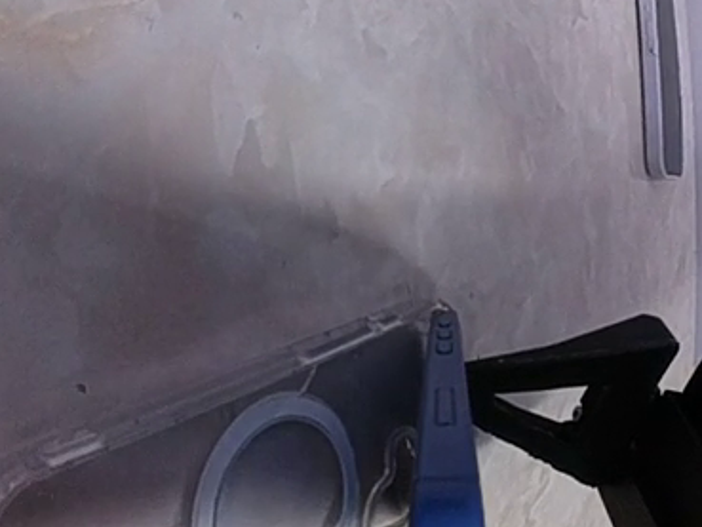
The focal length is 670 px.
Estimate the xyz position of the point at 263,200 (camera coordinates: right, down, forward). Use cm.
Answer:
(-2.0, -1.4, 15.1)

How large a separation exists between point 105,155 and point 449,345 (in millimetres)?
79

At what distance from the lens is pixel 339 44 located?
16.9 centimetres

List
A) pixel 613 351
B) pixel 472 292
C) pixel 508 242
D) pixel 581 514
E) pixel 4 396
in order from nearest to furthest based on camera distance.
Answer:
pixel 4 396, pixel 613 351, pixel 472 292, pixel 508 242, pixel 581 514

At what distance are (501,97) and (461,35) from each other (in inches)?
1.34

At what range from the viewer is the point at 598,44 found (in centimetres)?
33.4

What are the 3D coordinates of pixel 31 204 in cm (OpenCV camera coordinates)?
(-5.5, -1.0, 10.7)

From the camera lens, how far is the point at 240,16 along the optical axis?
143 mm

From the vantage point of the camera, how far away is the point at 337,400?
0.172m

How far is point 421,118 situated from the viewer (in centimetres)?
19.9

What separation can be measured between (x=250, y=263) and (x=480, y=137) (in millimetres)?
113

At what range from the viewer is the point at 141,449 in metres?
0.125

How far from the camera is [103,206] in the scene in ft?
0.390

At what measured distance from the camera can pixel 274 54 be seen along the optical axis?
0.496 feet

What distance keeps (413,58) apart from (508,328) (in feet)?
0.359

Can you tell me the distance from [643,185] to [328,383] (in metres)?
0.319

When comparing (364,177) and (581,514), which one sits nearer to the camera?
(364,177)

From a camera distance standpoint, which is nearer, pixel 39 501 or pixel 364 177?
pixel 39 501

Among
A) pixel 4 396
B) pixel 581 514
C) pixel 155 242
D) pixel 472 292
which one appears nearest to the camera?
pixel 4 396

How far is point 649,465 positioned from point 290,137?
0.531ft

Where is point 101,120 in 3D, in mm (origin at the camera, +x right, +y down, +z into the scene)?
(-47, -26, 117)

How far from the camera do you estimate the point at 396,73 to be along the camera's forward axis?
18.9 cm
